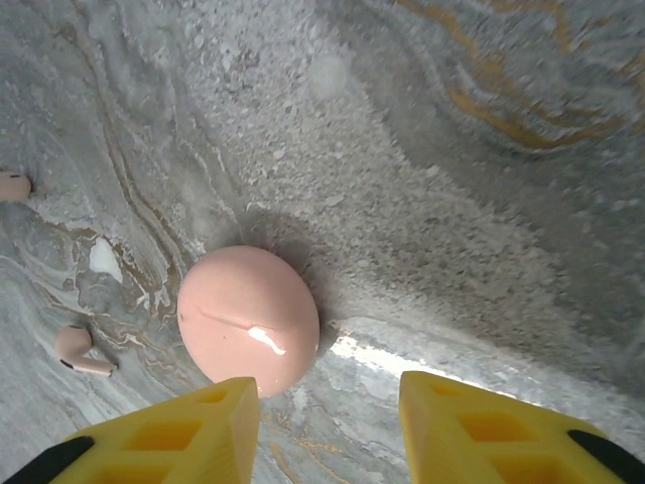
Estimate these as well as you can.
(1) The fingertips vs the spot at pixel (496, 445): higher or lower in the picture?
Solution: higher
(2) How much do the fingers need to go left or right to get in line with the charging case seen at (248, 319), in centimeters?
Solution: 2.3 cm left
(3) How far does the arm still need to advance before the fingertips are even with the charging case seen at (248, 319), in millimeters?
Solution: 24 mm
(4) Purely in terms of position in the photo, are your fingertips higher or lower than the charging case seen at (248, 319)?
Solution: lower
